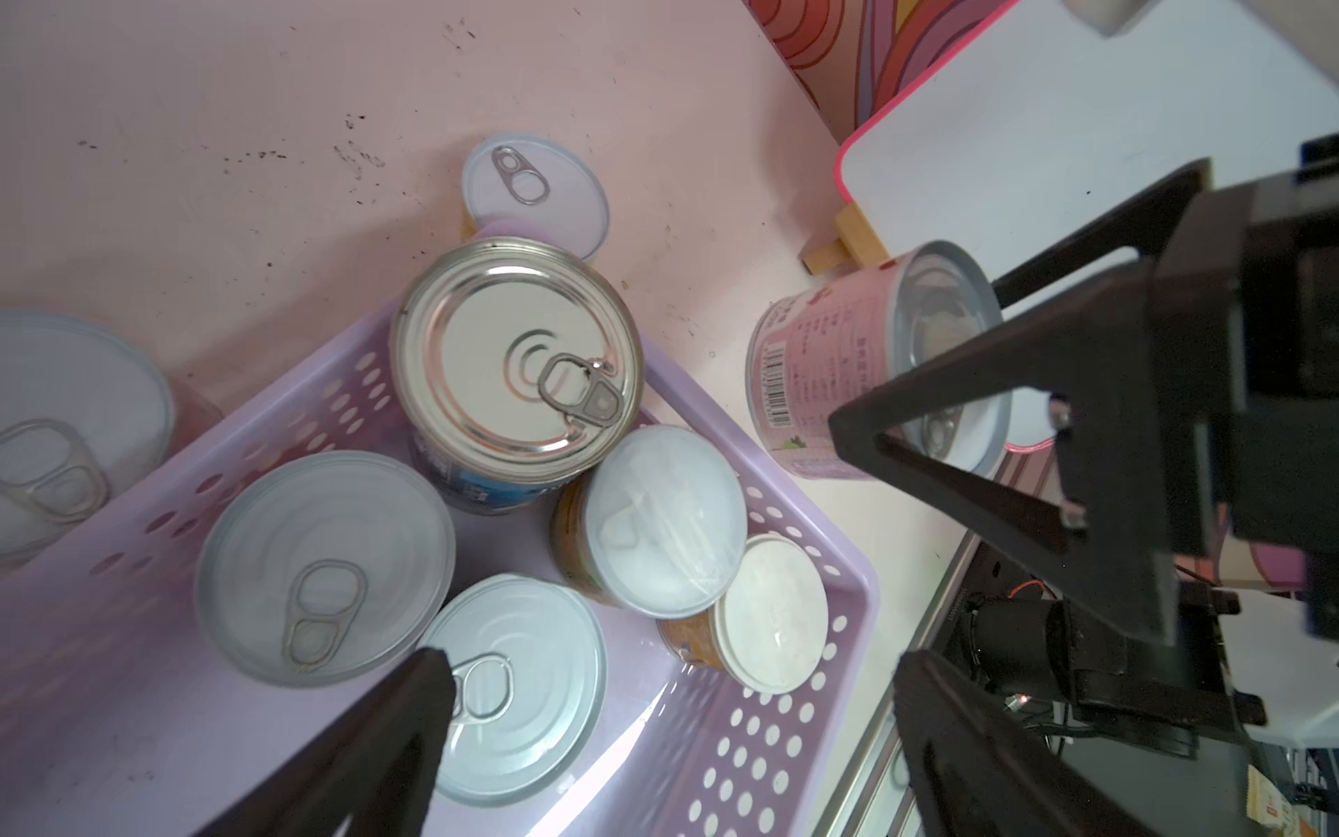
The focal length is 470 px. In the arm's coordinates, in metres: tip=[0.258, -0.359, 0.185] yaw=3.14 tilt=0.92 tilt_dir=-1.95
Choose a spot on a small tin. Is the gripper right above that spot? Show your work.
Small tin: at (518, 364)
Going straight down, the gripper lands at: (554, 639)
Gap right in the image ≈ -0.030 m
Gap up in the image ≈ 0.086 m
Image right, in the arm's axes = (cos(yaw), sin(yaw)) = (cos(3.14), sin(3.14)) = (-1.000, 0.002)
Image up, in the arm's axes = (-sin(yaw), cos(yaw)) = (-0.002, -1.000)
Move = gap right × image right + gap up × image up = -0.030 × (-1.000, 0.002) + 0.086 × (-0.002, -1.000) = (0.030, -0.086) m
Target = tip + move = (0.258, -0.359) + (0.030, -0.086) = (0.288, -0.445) m
Distance to move = √(0.030² + (-0.086)²) = 0.091 m
Lined up (within 0.02 m)? 0.091 ≥ 0.02, so no
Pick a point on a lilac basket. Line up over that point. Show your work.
Lilac basket: at (141, 734)
Going straight down, the gripper lands at: (554, 639)
Gap right in the image ≈ -0.138 m
Gap up in the image ≈ -0.029 m
Image right, in the arm's axes = (cos(yaw), sin(yaw)) = (cos(3.14), sin(3.14)) = (-1.000, 0.002)
Image up, in the arm's axes = (-sin(yaw), cos(yaw)) = (-0.002, -1.000)
Move = gap right × image right + gap up × image up = -0.138 × (-1.000, 0.002) + (-0.029) × (-0.002, -1.000) = (0.138, 0.029) m
Target = tip + move = (0.258, -0.359) + (0.138, 0.029) = (0.396, -0.330) m
Distance to move = √(0.138² + 0.029²) = 0.141 m
Lined up before the move (within 0.02 m)? 0.141 ≥ 0.02, so no
